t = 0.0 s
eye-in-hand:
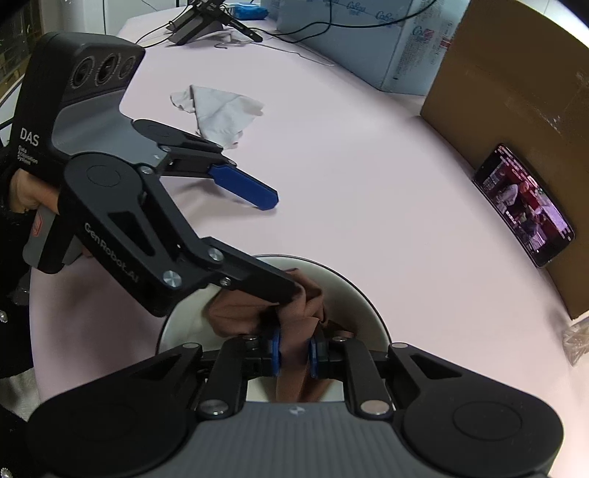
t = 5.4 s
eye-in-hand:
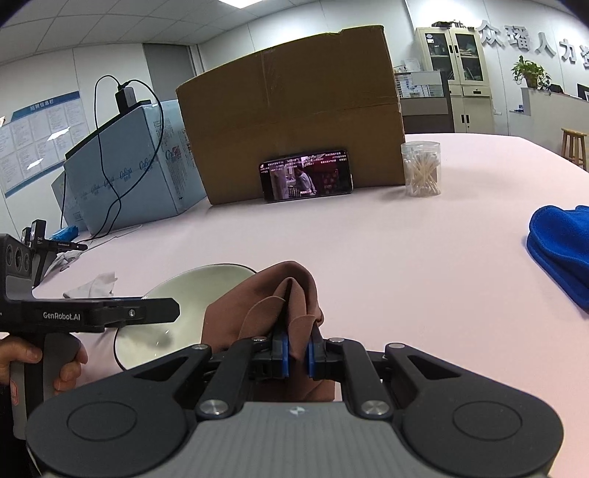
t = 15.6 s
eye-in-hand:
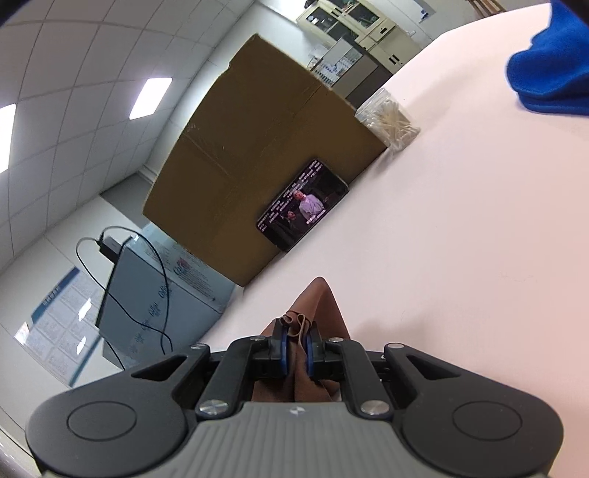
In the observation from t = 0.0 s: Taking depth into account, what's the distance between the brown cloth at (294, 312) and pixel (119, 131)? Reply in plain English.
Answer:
The distance separating the brown cloth at (294, 312) and pixel (119, 131) is roughly 144 mm.
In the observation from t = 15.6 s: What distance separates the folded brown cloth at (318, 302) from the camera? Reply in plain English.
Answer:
Relative to the camera, the folded brown cloth at (318, 302) sits at a depth of 140 mm.
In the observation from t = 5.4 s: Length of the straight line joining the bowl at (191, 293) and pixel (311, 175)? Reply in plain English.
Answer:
Between the bowl at (191, 293) and pixel (311, 175), the distance is 330 mm.
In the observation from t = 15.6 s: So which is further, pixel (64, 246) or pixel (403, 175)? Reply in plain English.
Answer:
Between pixel (64, 246) and pixel (403, 175), the one lying at greater depth is pixel (64, 246).
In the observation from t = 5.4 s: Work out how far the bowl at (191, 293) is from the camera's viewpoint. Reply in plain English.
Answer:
The bowl at (191, 293) lies at roughly 223 mm from the camera.
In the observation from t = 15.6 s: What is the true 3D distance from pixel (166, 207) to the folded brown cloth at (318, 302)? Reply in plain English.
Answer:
The Euclidean distance from pixel (166, 207) to the folded brown cloth at (318, 302) measures 483 mm.
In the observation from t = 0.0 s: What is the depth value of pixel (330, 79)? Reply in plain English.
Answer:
Looking through the camera, pixel (330, 79) is about 417 mm away.
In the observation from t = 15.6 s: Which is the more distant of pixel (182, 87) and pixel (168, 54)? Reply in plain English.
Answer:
Between pixel (182, 87) and pixel (168, 54), the one lying at greater depth is pixel (182, 87).
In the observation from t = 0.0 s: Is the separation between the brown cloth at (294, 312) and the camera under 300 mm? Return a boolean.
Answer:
true
